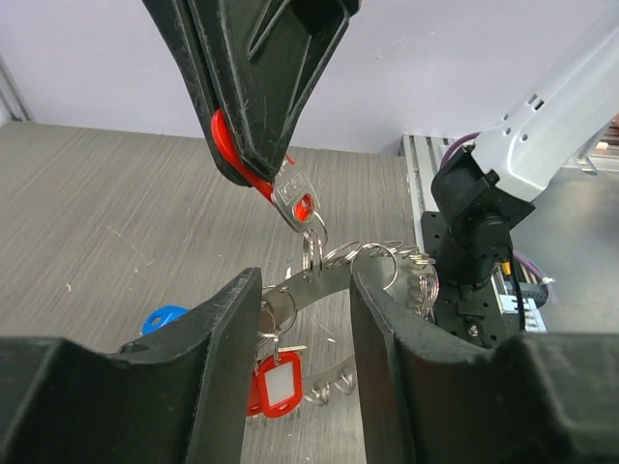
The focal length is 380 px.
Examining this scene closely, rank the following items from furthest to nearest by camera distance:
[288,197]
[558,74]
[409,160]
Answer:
[409,160]
[558,74]
[288,197]

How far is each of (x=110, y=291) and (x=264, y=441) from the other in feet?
0.784

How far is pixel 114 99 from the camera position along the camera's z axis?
0.672m

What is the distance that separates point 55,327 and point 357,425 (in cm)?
31.8

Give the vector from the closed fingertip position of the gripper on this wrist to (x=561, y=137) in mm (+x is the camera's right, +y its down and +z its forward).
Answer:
(203, -93, 150)

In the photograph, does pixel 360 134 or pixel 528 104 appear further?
pixel 360 134

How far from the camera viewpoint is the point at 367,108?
652mm

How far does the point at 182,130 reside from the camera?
70.5cm

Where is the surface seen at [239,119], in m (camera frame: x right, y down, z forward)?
(-0.020, -0.033, 0.110)

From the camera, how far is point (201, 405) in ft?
0.219

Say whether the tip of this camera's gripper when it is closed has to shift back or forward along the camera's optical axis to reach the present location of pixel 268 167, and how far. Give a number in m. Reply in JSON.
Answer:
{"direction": "back", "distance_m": 0.036}

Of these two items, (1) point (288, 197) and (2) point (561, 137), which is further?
(2) point (561, 137)

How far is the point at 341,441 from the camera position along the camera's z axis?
0.320m

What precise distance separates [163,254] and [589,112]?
1.460 feet

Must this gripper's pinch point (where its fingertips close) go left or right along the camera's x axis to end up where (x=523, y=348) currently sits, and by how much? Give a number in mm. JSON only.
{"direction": "right", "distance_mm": 22}

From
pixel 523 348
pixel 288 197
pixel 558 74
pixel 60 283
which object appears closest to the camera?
pixel 523 348

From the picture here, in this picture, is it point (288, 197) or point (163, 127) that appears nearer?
point (288, 197)

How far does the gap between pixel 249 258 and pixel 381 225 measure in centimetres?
18.2

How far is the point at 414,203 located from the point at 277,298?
0.421 m

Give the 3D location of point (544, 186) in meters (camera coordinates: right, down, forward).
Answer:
(0.205, -0.042, 0.329)

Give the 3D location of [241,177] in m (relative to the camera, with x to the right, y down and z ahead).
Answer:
(-0.021, -0.017, 0.118)

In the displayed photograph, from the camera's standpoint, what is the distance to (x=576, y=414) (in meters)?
0.030

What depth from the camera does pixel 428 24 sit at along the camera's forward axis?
0.550 metres

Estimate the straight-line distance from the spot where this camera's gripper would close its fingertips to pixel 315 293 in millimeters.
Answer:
22

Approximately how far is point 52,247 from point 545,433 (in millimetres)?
549

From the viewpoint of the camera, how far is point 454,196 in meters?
0.359

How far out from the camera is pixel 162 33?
12.2 centimetres
